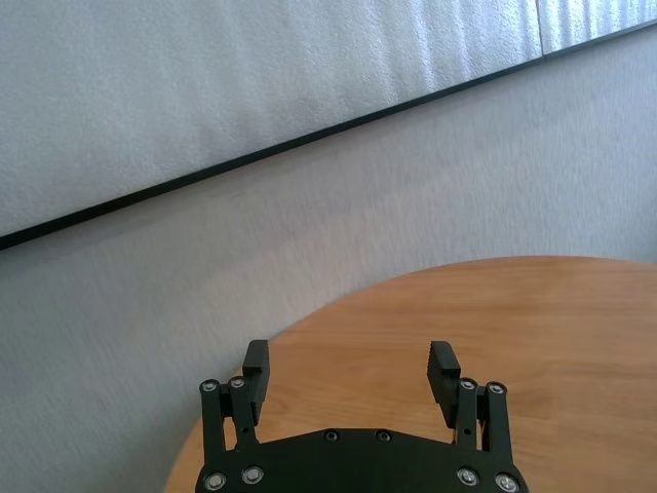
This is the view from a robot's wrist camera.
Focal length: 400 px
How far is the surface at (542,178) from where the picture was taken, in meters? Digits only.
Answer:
0.877
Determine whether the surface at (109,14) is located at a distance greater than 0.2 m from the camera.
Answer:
yes
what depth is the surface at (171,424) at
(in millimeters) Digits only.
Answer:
517
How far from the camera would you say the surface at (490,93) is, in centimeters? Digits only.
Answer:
74.9
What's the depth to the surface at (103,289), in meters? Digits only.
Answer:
0.453
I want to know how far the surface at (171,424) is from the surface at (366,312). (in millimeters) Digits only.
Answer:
295
